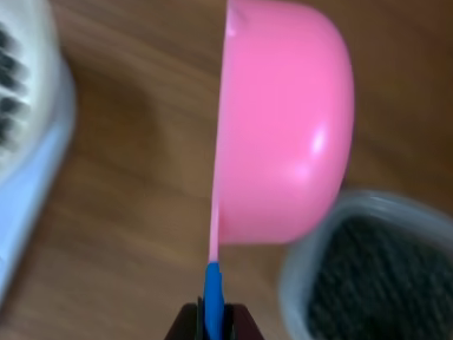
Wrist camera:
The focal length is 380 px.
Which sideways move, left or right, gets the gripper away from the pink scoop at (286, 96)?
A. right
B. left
B.
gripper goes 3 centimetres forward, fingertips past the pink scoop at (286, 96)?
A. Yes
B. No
A.
